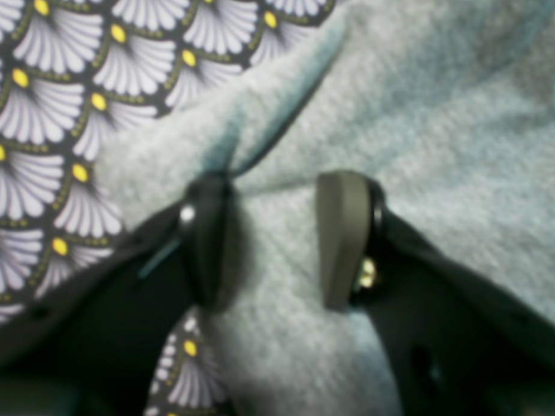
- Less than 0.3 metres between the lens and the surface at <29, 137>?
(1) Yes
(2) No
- 1
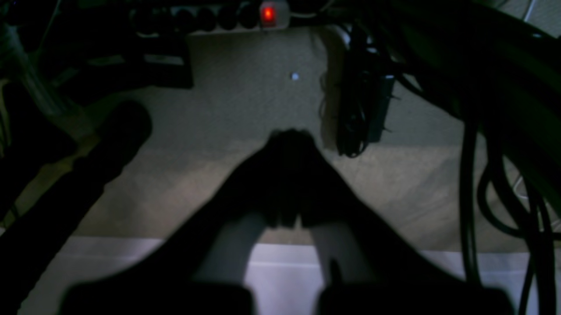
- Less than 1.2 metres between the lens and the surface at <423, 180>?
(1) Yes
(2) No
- 1
